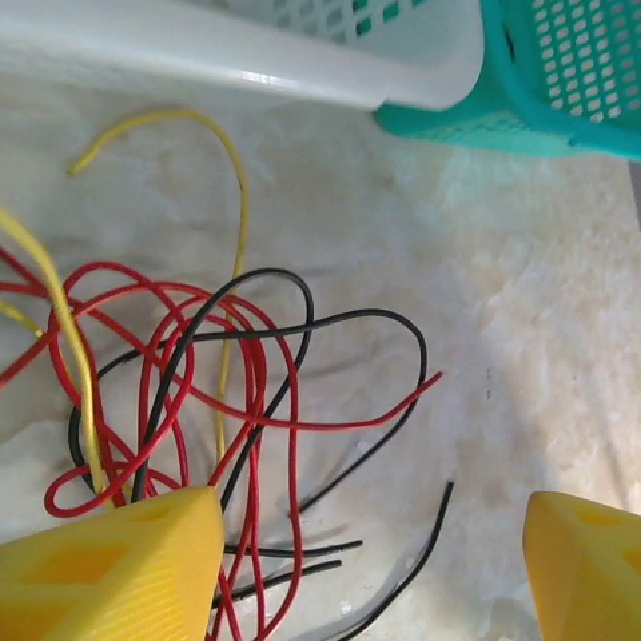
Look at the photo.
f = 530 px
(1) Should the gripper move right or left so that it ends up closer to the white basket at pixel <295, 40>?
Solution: left
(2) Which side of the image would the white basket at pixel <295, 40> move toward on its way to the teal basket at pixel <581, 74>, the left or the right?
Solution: right
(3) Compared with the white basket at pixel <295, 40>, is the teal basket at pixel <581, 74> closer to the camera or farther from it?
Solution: farther
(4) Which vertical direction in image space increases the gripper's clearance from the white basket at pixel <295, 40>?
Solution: down
